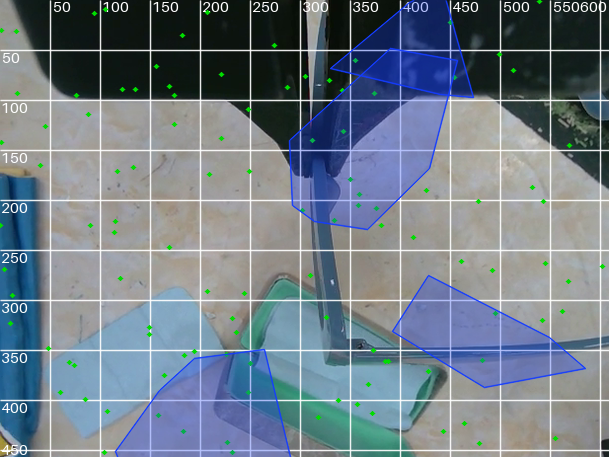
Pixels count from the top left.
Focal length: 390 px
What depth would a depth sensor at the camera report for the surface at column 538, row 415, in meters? 0.339
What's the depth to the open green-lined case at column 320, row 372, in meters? 0.304
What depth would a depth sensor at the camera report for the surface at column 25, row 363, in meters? 0.295
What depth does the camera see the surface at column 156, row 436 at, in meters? 0.322
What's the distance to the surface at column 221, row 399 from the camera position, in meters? 0.233
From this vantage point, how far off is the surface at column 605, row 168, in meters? 0.312
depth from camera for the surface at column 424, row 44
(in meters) 0.031
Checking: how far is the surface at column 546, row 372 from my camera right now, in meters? 0.333
